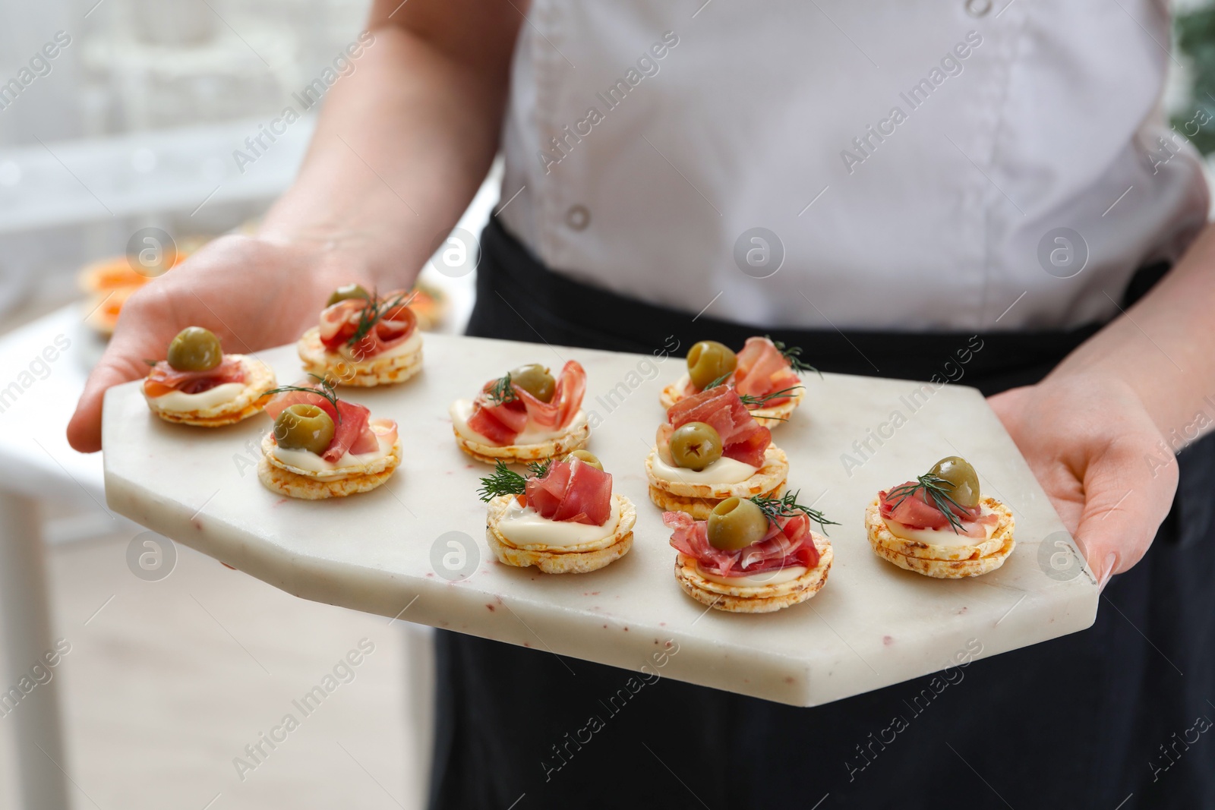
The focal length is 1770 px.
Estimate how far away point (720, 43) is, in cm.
72.2
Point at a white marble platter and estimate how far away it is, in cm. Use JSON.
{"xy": [635, 590], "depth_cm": 62.2}
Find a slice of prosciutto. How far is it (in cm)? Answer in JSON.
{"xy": [749, 558], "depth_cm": 61.1}
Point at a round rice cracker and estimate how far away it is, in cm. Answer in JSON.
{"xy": [756, 591], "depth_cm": 60.2}
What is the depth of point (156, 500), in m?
0.667
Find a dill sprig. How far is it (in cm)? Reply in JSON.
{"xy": [790, 509], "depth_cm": 64.0}
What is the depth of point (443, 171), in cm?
84.5
